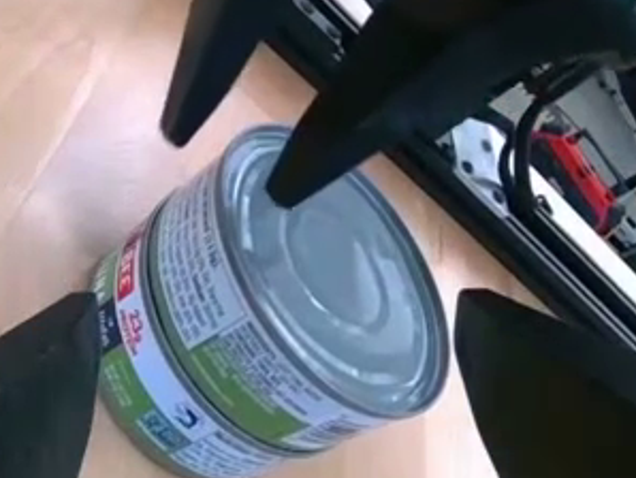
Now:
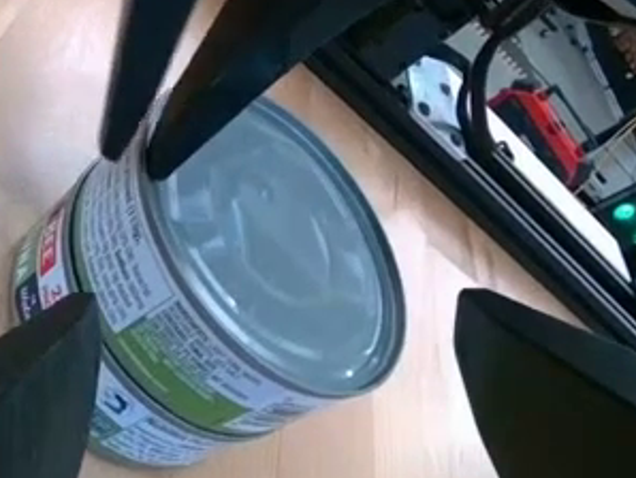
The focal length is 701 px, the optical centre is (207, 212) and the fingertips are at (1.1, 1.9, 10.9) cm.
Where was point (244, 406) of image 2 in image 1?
[303, 421]
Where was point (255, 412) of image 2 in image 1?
[312, 428]
